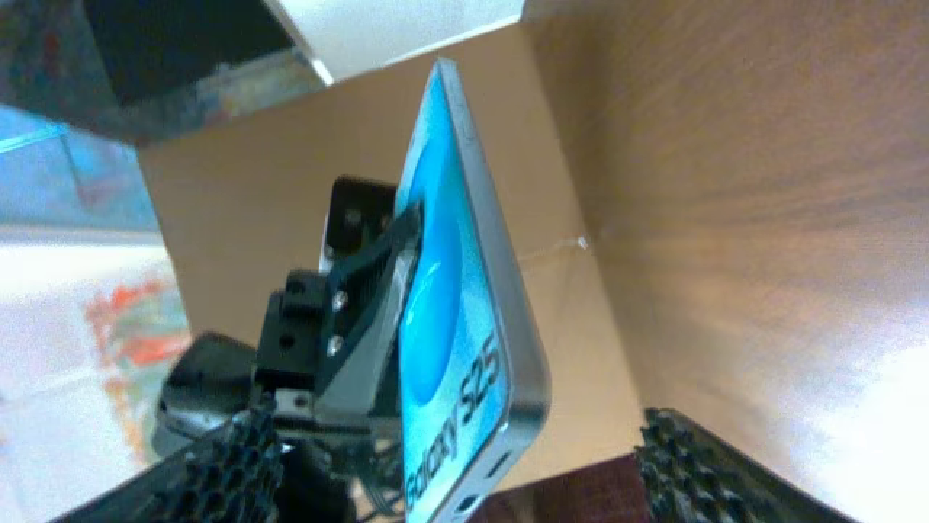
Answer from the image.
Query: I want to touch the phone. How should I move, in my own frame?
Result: Right: 0.002 metres, then up: 0.017 metres, then forward: 0.003 metres.
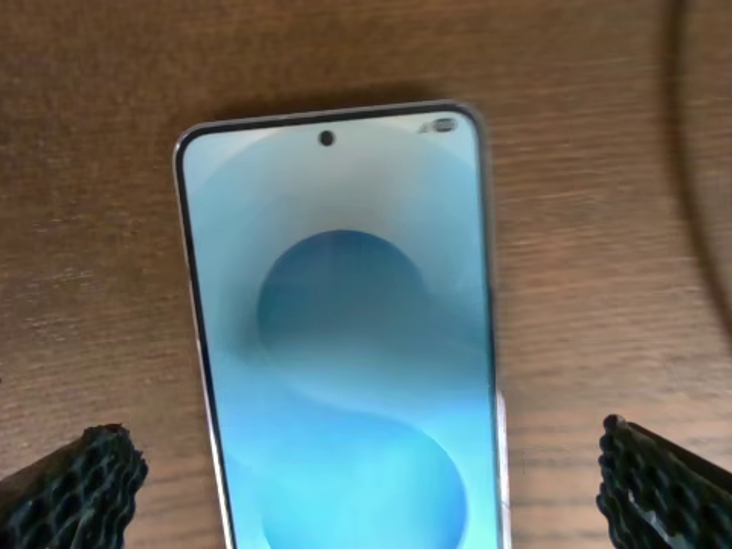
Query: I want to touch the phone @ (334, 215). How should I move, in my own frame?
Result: Left: 0.008 metres, then up: 0.034 metres, then forward: 0.037 metres.
